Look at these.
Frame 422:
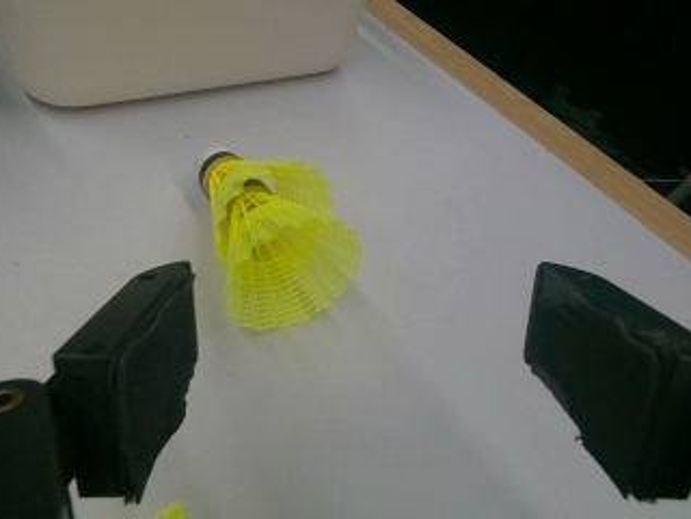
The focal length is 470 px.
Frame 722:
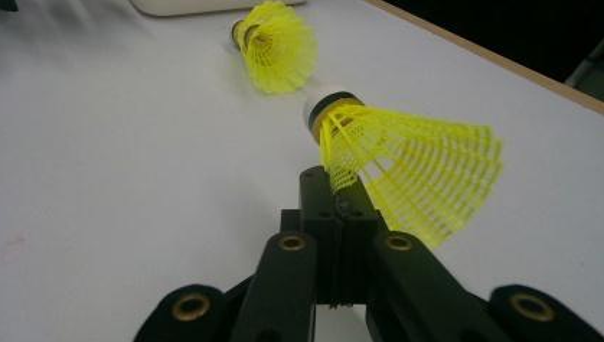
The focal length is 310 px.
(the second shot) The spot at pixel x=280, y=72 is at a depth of 289 millimeters.
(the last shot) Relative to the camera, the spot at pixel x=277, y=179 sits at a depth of 206 millimeters.
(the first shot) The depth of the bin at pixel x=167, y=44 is 271 millimeters.
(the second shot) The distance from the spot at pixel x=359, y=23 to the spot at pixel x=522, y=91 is 215 millimeters.
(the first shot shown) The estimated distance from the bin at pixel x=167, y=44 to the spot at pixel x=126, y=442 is 268 millimeters.
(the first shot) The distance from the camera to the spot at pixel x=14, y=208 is 224 millimeters.
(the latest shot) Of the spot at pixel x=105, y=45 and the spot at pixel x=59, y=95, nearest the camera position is the spot at pixel x=59, y=95.
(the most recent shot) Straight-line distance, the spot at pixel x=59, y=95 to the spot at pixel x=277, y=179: 183 millimeters.
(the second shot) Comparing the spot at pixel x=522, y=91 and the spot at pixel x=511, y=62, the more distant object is the spot at pixel x=511, y=62.
